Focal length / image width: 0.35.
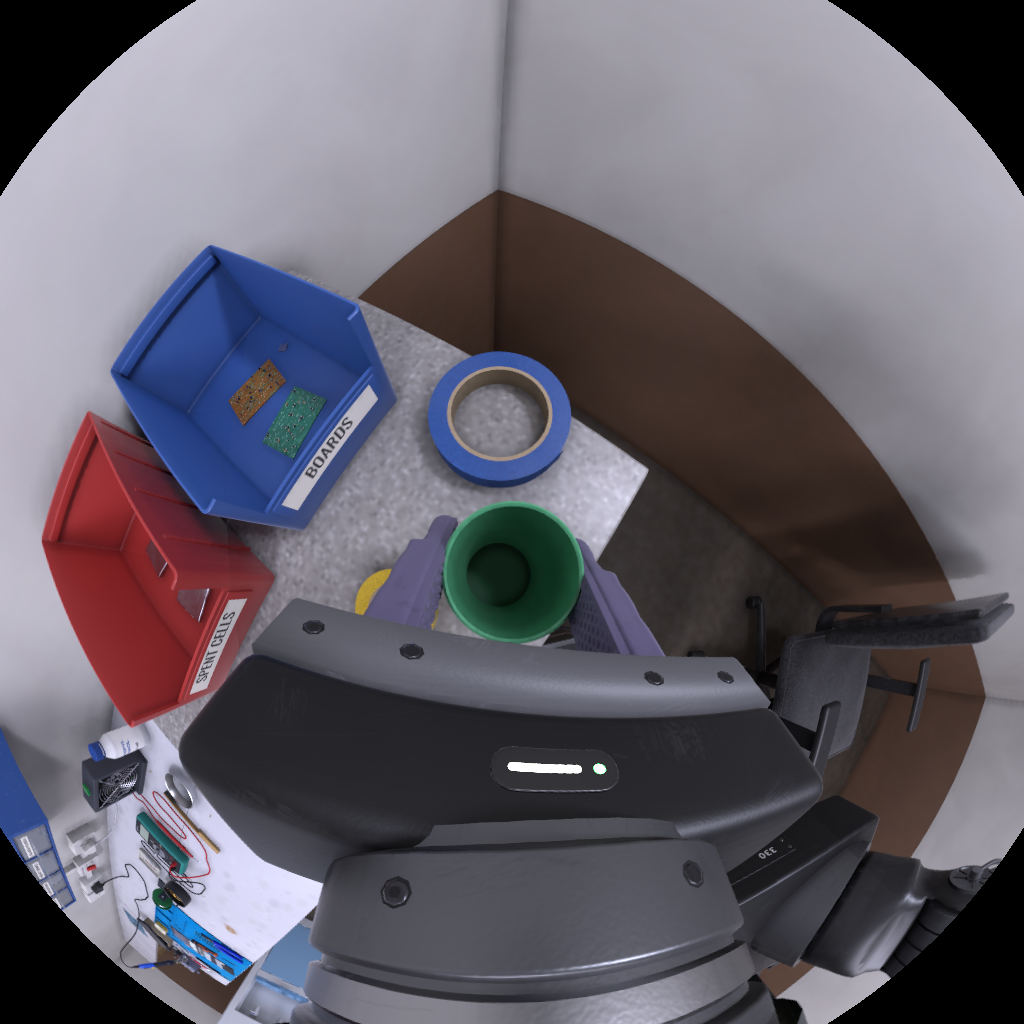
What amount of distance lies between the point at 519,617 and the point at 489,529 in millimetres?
47

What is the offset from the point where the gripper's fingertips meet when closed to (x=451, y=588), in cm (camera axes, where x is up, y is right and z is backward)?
(-1.2, -2.3, 4.0)

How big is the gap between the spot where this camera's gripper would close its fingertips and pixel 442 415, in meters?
0.14

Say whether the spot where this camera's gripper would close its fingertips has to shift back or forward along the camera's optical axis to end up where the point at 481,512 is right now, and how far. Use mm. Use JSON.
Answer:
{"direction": "back", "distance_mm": 42}

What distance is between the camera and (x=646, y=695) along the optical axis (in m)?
0.06

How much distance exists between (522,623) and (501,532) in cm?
5.3

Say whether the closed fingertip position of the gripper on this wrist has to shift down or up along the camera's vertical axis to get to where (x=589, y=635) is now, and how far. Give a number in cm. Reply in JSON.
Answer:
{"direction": "down", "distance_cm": 2.4}

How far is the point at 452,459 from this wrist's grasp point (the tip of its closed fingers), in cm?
10.8

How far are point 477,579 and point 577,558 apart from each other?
0.09 metres

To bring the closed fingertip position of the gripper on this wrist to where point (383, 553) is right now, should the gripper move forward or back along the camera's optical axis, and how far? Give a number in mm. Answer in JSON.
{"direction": "forward", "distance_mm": 91}

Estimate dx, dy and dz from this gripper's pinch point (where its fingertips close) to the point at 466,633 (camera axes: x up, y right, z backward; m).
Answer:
(-0.076, -0.034, -0.085)

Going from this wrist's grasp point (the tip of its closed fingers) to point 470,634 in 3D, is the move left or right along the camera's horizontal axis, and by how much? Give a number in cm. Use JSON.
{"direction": "left", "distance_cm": 3.0}

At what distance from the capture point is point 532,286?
787mm

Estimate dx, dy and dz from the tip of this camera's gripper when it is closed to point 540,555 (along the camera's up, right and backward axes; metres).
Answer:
(-0.004, 0.017, -0.009)

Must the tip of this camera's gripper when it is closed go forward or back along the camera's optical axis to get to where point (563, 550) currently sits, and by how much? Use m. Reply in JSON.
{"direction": "back", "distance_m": 0.027}

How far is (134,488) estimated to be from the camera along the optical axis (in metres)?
0.16

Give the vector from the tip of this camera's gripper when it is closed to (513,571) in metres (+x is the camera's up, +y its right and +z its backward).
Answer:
(-0.018, 0.003, -0.038)

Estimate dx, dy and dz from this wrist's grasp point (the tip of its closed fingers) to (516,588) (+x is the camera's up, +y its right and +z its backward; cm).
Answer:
(-2.8, 0.5, -3.7)

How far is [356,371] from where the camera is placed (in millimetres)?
288

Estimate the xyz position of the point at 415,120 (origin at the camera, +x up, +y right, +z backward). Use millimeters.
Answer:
(539, -133, -274)
